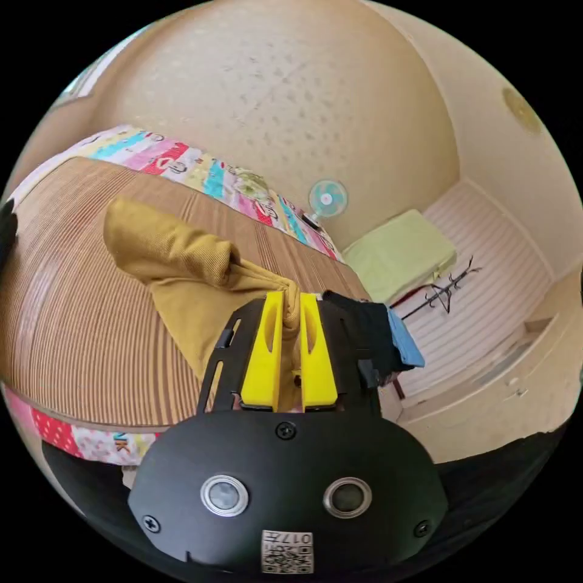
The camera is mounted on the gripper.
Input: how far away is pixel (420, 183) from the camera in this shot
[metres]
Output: Roughly 1.59m.
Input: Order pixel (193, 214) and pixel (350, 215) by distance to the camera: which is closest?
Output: Pixel (193, 214).
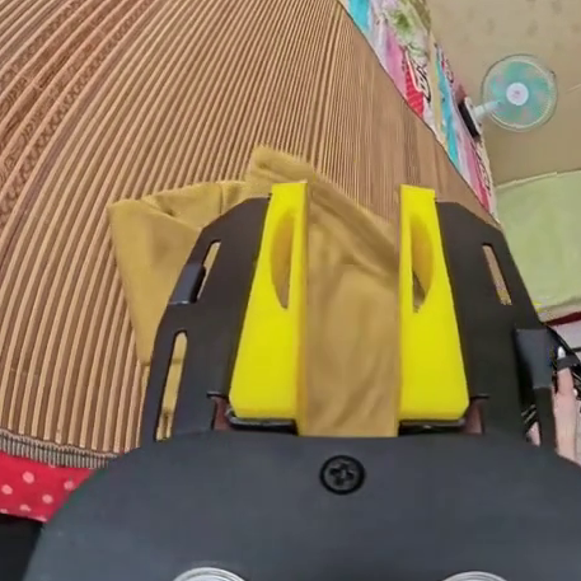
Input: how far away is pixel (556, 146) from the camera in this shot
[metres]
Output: Roughly 1.69m.
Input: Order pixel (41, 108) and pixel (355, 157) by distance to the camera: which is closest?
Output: Pixel (41, 108).
